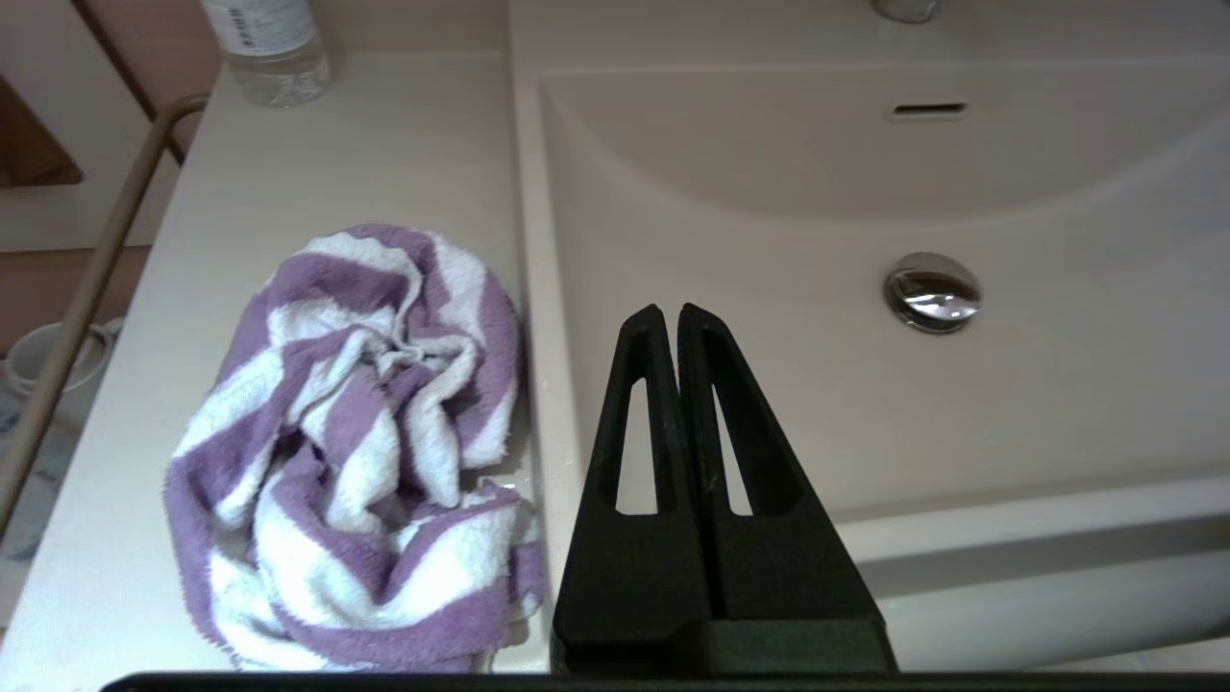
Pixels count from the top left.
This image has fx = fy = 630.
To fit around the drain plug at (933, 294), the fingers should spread 6.6 centimetres.
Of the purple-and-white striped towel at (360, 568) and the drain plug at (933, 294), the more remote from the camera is the drain plug.
